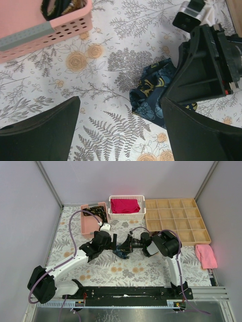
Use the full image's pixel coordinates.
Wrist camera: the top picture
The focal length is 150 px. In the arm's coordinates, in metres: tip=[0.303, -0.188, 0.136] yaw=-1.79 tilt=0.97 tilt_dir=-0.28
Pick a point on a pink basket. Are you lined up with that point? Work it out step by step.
Pink basket: pixel (47, 30)
Where the gripper would land if it went straight down: (116, 98)
Offset right in the image ≈ -0.099 m
Offset up in the image ≈ 0.094 m
Image right, in the arm's axes = (cos(yaw), sin(yaw)) = (cos(-1.79), sin(-1.79)) = (-0.217, -0.976)
Image up, in the arm's axes = (-sin(yaw), cos(yaw)) = (0.976, -0.217)
Move = offset right × image right + offset up × image up = -0.099 × (-0.217, -0.976) + 0.094 × (0.976, -0.217) = (0.113, 0.076) m
Goal = tip + move = (0.303, -0.188) + (0.113, 0.076) = (0.416, -0.112) m
Length of the move = √(0.113² + 0.076²) = 0.136 m
Lined up (within 0.02 m)? 0.136 ≥ 0.02, so no
